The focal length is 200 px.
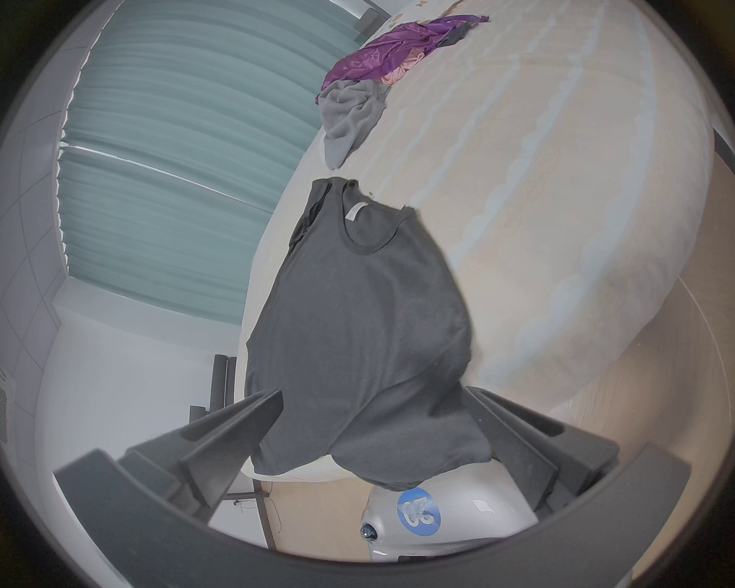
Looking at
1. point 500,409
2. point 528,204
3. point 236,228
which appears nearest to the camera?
point 500,409

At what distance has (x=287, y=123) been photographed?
108.1cm

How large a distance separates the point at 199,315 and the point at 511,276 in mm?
2918

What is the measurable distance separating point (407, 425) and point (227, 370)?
2550 millimetres

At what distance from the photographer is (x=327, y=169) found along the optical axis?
45.2cm

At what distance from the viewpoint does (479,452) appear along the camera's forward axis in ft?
0.295

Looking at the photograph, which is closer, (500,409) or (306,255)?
(500,409)

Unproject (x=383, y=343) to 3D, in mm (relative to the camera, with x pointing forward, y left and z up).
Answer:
(166, -13, -42)

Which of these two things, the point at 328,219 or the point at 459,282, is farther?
the point at 328,219

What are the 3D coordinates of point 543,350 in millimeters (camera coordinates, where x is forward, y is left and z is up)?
(83, -95, -31)

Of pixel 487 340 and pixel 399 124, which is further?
pixel 399 124

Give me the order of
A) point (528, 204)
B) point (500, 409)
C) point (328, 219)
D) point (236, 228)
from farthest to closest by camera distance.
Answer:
1. point (236, 228)
2. point (328, 219)
3. point (528, 204)
4. point (500, 409)

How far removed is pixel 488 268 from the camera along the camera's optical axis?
0.117 meters

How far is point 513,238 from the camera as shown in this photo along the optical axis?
0.350 feet

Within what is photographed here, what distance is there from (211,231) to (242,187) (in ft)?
1.684

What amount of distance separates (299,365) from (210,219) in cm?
182.5

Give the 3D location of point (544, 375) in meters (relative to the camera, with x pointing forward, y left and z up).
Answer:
(0.080, -0.095, -0.043)

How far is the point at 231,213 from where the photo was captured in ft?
4.640

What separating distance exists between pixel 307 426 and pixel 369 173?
374 mm

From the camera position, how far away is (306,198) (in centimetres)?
53.8

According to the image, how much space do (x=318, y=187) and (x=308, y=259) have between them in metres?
0.164

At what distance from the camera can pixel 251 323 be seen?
28.49 inches

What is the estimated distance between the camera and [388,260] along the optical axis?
0.186 m
